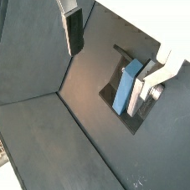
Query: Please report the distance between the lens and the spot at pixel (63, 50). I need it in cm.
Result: 41.9 centimetres or so.
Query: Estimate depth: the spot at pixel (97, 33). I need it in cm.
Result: 38.2 centimetres or so.
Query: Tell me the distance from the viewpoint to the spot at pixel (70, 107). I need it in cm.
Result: The camera is 45.0 centimetres from the spot at pixel (70, 107).
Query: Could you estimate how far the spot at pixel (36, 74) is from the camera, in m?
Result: I'd say 0.437 metres.
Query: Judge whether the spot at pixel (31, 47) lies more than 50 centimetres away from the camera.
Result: Nope
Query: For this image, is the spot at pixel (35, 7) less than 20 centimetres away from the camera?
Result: Nope
